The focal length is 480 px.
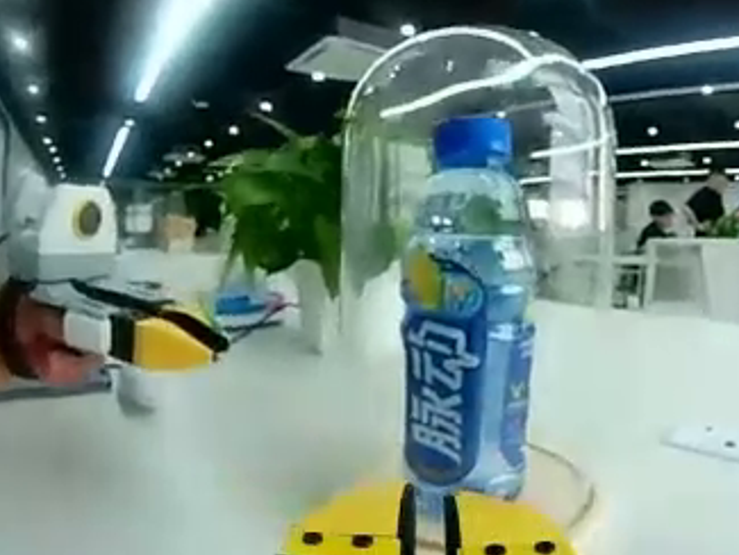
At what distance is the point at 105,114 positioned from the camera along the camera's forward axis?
494.5cm

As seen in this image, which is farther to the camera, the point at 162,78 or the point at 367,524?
the point at 162,78

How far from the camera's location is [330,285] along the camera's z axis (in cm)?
57.1

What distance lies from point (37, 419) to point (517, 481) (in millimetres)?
400

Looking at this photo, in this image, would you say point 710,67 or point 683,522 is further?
point 710,67

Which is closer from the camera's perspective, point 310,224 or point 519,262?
point 519,262

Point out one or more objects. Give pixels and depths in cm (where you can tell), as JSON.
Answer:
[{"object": "Mizone bottle", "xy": [467, 312], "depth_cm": 21.4}, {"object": "potted plant", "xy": [283, 208], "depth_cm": 54.6}, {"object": "clear glass cover", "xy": [487, 94]}]

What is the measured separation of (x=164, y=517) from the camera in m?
0.243

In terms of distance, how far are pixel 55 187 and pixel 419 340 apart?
0.263m

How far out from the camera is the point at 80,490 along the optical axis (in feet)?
0.834

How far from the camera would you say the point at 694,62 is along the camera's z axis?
328.6 centimetres

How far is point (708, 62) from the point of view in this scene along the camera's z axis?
3.232 meters

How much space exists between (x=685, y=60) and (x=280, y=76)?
3.887 metres

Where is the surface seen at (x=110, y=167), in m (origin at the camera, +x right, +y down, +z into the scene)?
(-3.303, -1.322, 5.333)

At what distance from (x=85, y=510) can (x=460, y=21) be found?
394.7 centimetres

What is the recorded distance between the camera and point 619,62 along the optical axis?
3.446m

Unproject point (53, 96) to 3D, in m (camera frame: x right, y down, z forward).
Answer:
(-3.694, -1.963, 4.361)

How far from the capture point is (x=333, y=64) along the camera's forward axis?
13.457 ft
